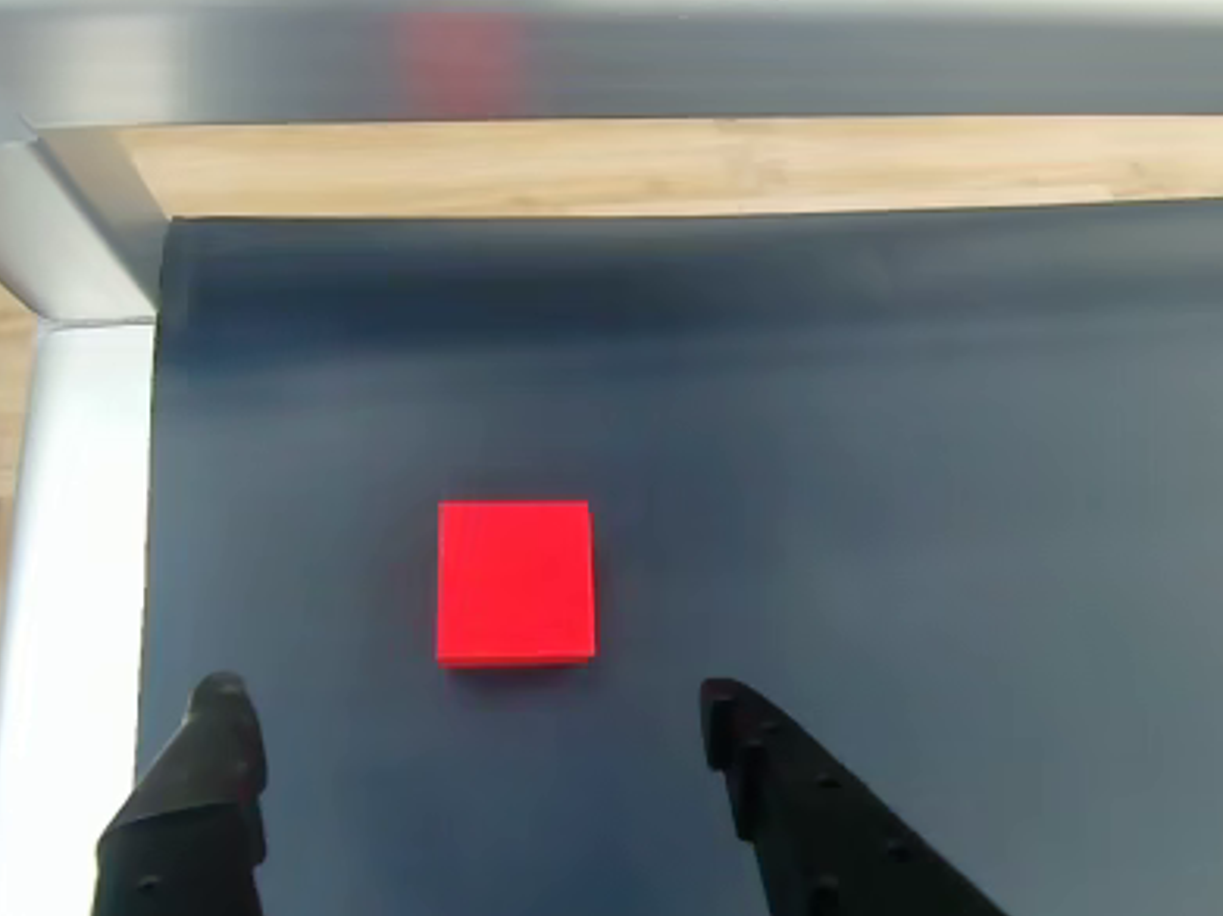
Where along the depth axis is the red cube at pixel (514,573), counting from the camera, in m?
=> 0.149 m
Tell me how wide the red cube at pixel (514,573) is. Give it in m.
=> 0.030 m
